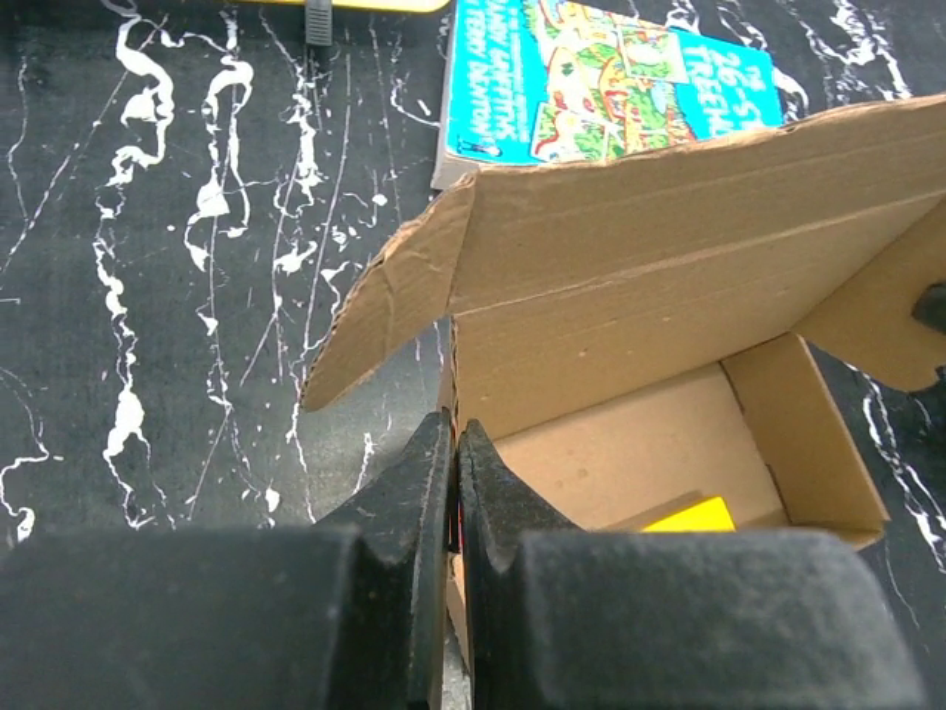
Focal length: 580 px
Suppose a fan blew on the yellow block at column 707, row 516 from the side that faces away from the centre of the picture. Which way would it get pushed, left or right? Left.
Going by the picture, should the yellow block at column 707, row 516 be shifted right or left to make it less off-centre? Left.
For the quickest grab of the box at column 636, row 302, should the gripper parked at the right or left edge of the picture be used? Right.
